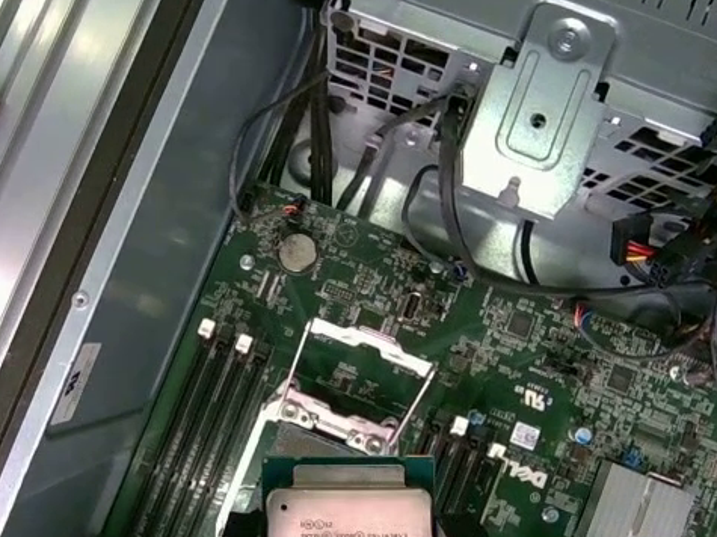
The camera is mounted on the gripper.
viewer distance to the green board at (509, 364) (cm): 32
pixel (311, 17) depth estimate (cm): 32
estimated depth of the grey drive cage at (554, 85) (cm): 25
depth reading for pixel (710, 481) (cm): 31
